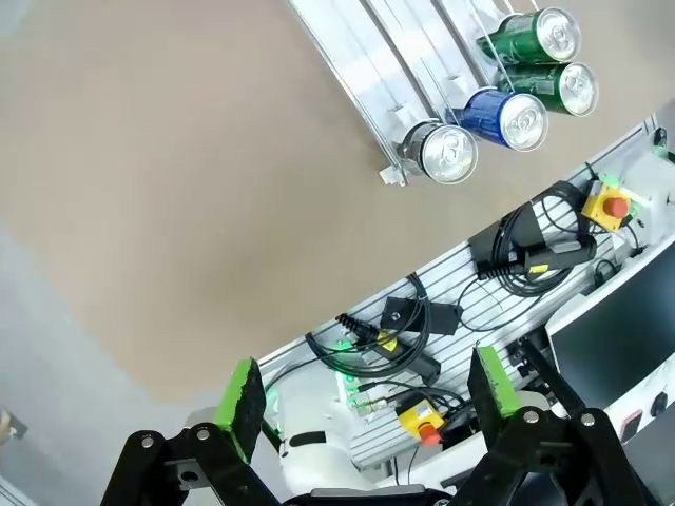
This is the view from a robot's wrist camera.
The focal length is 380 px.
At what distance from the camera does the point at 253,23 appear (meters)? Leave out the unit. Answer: 0.352
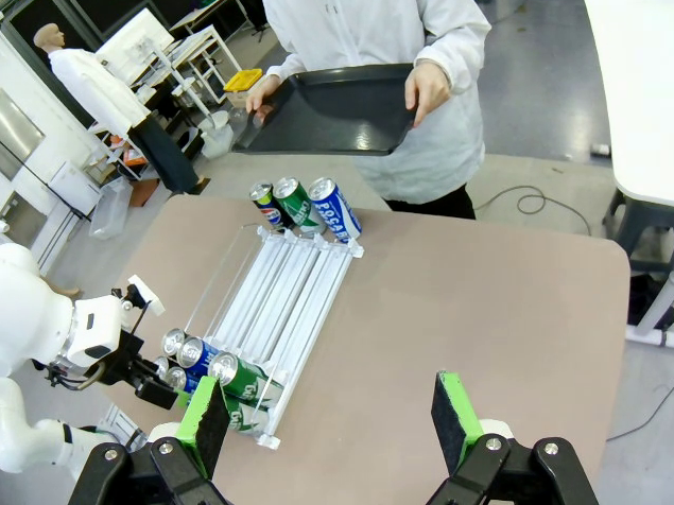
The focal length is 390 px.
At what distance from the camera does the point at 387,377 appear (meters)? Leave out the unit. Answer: 0.581
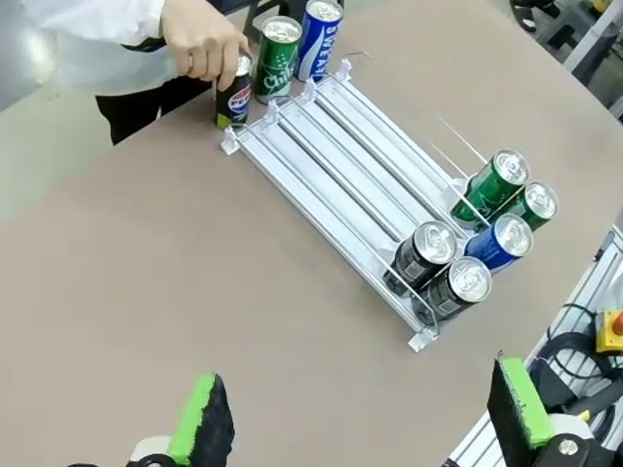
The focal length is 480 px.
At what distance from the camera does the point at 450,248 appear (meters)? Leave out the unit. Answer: 0.510
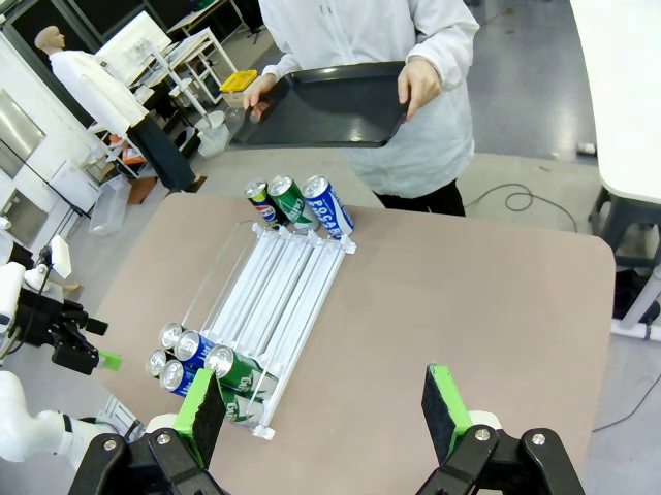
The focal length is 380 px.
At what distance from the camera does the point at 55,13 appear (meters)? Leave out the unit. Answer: 2.708
